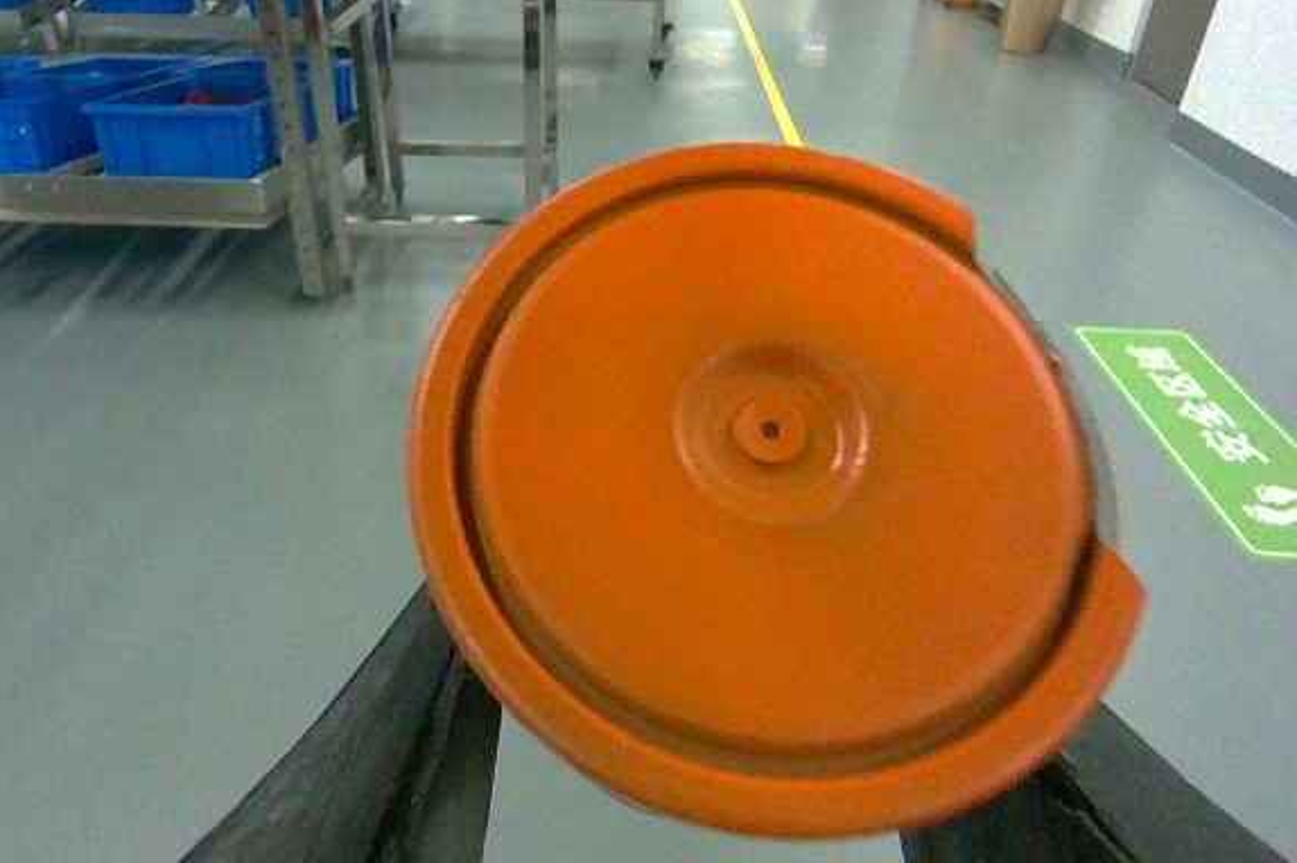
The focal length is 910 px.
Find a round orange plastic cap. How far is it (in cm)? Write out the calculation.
Pixel: (758, 484)
Endpoints: (443, 614), (1067, 391)
Apparent span = √((1067 - 443)² + (614 - 391)²) = 663 px
Actual span ≈ 4.8 cm
Depth = focal length · actual span / apparent span = 910 · 4.8 / 663 = 6.6 cm
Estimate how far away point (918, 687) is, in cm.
6.4
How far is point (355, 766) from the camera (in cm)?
6.3
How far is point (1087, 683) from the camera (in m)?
0.063
